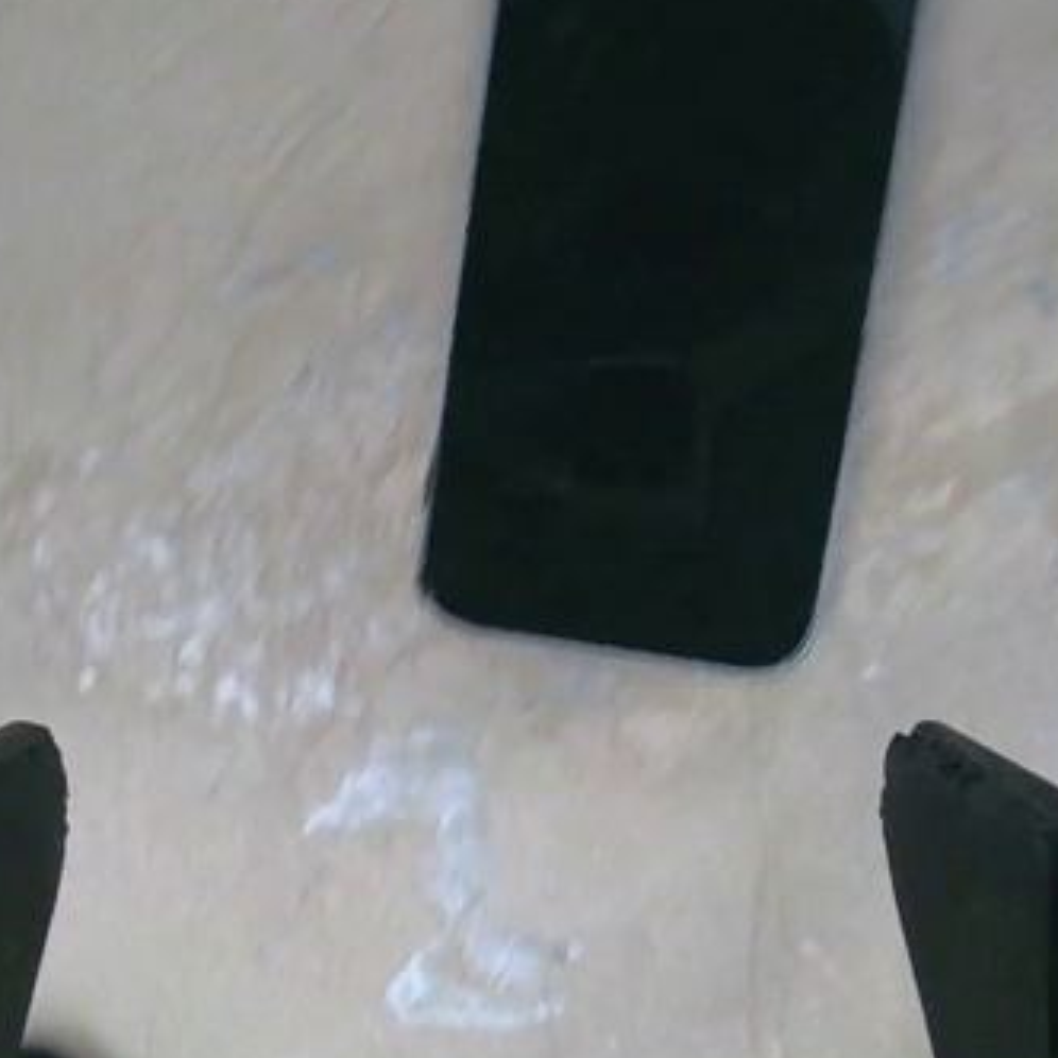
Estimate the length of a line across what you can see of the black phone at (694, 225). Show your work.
Real span ≈ 7.0 cm
Endpoints: (473, 191), (873, 253)
Span in pixels = √((873 - 473)² + (253 - 191)²) = 405 px
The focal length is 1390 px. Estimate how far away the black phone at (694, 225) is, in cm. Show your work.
Distance from the camera = focal length × real span / span in pixels = 1390 × 7.0 / 405 = 24.0 cm
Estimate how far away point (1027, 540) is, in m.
0.240
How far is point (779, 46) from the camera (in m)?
0.234
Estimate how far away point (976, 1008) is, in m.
0.122
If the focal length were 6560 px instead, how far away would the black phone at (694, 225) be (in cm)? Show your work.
Distance from the camera = focal length × real span / span in pixels = 6560 × 7.0 / 405 = 113.4 cm
